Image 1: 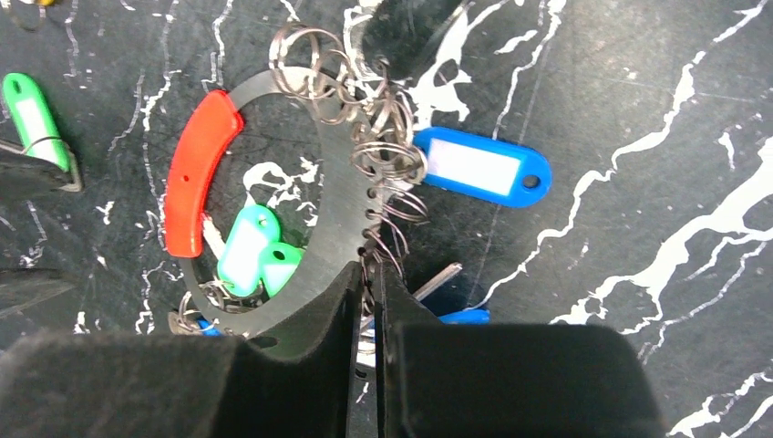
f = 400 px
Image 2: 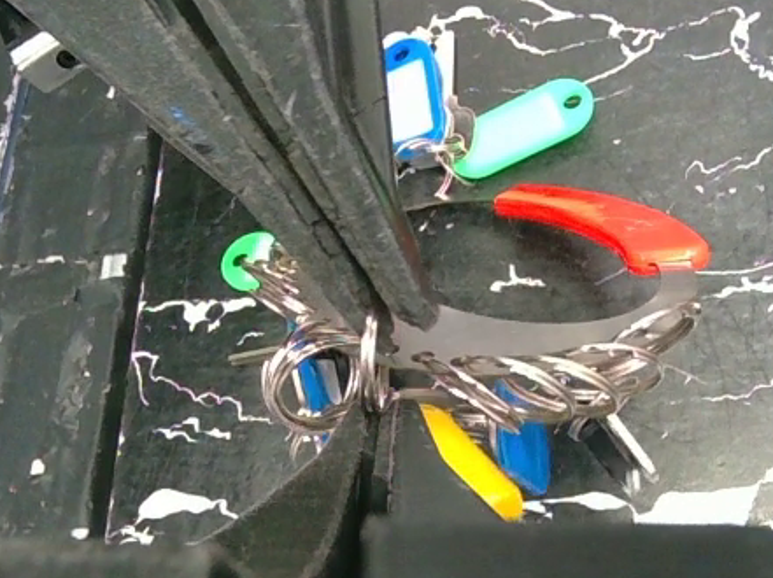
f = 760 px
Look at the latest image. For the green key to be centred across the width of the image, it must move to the left.
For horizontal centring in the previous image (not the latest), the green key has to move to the right.
